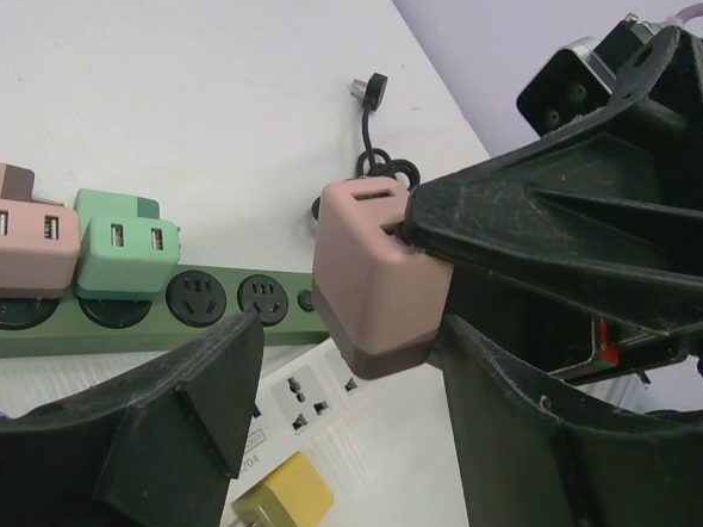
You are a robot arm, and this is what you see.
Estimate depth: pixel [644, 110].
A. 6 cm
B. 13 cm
B
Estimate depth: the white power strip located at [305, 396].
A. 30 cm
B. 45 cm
A
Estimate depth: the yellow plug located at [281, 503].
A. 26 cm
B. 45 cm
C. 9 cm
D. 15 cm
A
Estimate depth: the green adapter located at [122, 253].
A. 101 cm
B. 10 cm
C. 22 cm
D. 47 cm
C
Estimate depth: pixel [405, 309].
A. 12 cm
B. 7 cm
A
